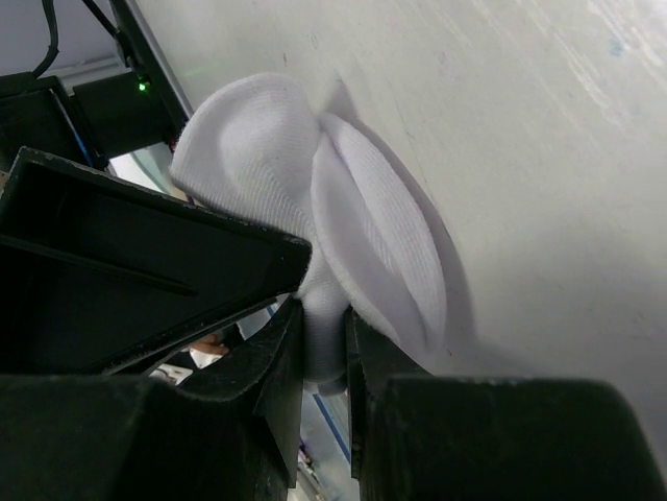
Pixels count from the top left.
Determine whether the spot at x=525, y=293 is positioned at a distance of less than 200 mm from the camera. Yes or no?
Yes.
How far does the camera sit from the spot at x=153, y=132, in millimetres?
Around 351 mm.
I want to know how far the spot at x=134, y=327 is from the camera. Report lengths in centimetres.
Around 11.6 cm.
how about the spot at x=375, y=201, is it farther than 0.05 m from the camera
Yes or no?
Yes.
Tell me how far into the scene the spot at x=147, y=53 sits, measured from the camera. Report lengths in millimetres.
Around 342 mm.
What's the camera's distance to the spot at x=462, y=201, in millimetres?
Around 88 mm.
